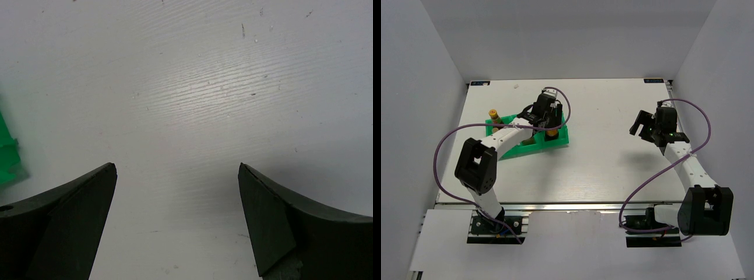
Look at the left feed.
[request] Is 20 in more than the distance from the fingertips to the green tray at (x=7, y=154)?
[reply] yes
